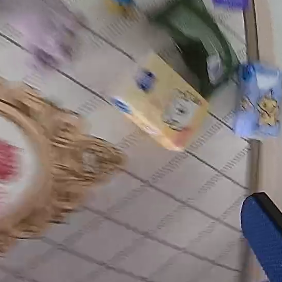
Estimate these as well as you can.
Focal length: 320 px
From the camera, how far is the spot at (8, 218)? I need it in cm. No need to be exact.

33 centimetres

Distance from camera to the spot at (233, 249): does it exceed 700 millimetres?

Nope

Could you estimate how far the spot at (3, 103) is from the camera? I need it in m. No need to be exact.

0.31 metres

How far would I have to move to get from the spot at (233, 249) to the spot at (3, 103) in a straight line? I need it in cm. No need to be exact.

38 centimetres

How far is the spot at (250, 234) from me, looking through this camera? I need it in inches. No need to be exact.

5 inches

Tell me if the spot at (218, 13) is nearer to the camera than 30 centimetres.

Nope

